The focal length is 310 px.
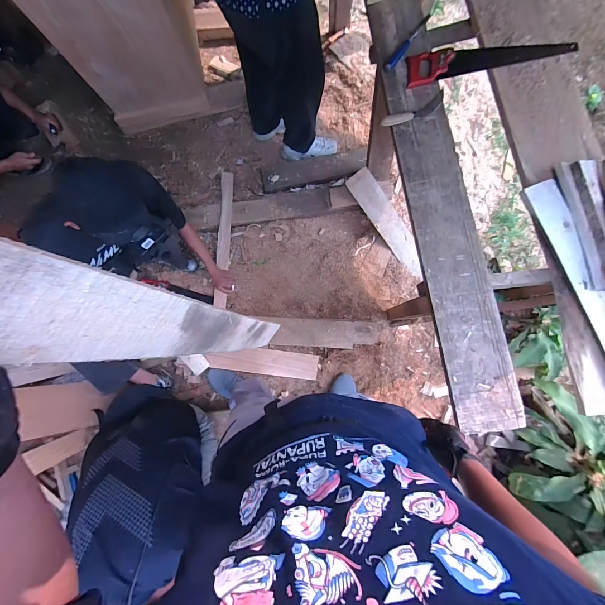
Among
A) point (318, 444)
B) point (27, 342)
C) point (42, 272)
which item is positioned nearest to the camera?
point (42, 272)

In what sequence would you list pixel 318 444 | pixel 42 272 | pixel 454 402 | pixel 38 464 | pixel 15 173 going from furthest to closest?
1. pixel 15 173
2. pixel 38 464
3. pixel 454 402
4. pixel 318 444
5. pixel 42 272

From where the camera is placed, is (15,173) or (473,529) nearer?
(473,529)

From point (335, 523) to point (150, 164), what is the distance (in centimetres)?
174.1

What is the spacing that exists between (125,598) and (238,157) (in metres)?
1.649

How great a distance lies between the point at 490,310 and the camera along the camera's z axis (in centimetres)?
78.3

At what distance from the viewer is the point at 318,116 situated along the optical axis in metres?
1.626

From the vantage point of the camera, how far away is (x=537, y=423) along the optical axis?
112.0 centimetres

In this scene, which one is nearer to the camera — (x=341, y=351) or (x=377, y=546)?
(x=377, y=546)

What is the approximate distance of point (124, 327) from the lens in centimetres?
30.3

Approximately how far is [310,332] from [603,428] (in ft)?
3.487

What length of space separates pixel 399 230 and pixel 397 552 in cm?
142.7

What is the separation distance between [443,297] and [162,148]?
1.535m

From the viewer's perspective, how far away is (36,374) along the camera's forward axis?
129.2 centimetres

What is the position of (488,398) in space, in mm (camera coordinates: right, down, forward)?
(451, 232, 758)

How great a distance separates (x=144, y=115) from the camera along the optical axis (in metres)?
1.471

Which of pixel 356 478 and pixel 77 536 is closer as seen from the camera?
pixel 356 478

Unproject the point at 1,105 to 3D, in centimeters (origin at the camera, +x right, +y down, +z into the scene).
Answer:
(-129.3, -84.9, 134.7)

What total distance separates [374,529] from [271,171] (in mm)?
1541

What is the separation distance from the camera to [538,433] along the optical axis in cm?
112.4

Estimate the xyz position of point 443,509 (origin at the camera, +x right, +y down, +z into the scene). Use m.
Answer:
(0.114, 0.167, 0.253)

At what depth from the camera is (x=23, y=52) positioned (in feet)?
5.012

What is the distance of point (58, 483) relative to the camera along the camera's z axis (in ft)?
4.239
